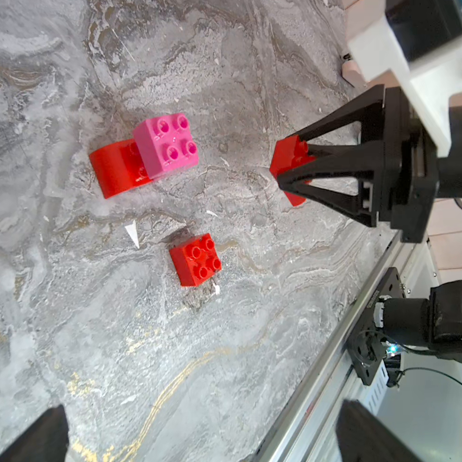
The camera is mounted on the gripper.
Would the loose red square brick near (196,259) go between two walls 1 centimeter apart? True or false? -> False.
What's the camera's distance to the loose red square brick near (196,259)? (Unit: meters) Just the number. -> 0.254
